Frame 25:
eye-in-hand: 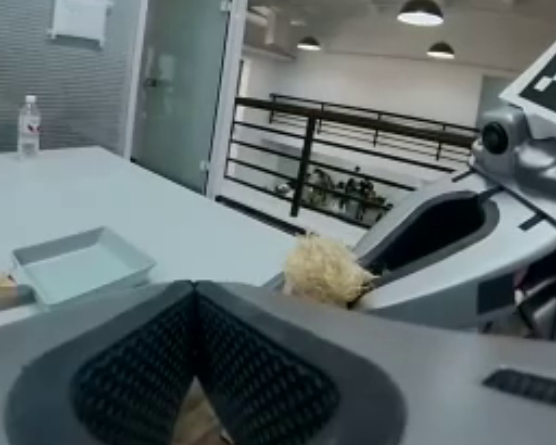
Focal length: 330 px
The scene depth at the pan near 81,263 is 474 millimeters.
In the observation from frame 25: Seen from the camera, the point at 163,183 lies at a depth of 886 millimeters.
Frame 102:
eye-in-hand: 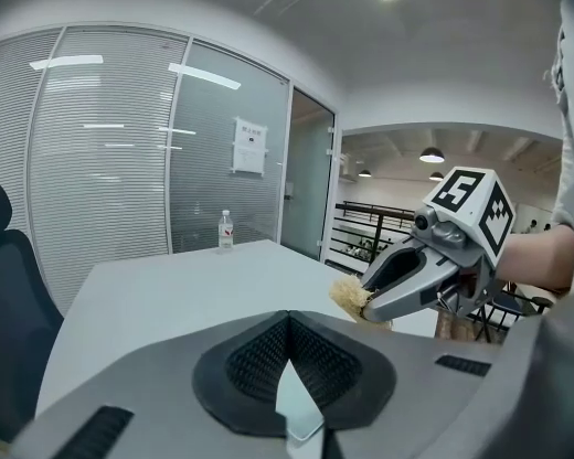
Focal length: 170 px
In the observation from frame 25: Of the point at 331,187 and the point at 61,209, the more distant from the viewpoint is the point at 331,187.
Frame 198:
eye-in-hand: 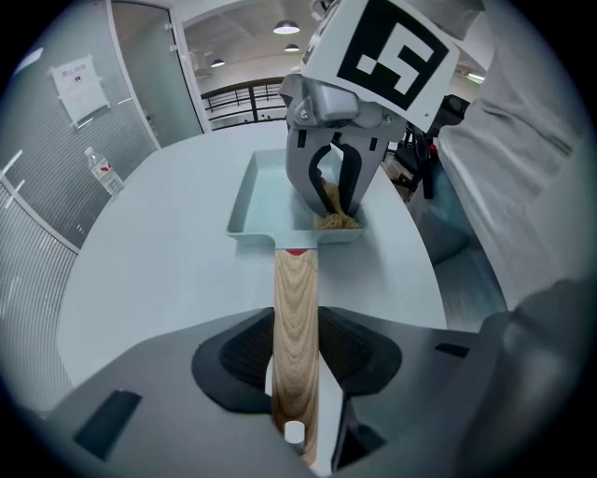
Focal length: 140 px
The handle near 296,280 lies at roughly 109 millimeters from the camera.
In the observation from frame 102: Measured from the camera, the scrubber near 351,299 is 147 millimeters away.
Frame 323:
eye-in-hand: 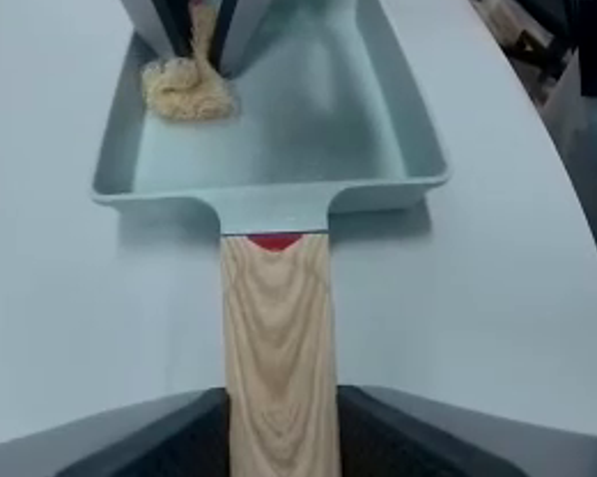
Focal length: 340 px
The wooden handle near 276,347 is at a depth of 105 millimeters.
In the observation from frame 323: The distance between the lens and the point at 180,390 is 136 millimeters.
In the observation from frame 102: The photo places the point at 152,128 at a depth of 800 millimeters.
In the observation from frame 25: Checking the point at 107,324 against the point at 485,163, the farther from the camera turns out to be the point at 485,163.
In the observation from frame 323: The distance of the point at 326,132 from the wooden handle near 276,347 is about 132 millimeters.
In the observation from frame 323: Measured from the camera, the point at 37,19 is 232 millimeters away.
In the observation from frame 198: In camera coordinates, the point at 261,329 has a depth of 78 millimeters.
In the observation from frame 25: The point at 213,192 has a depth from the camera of 2661 millimeters.
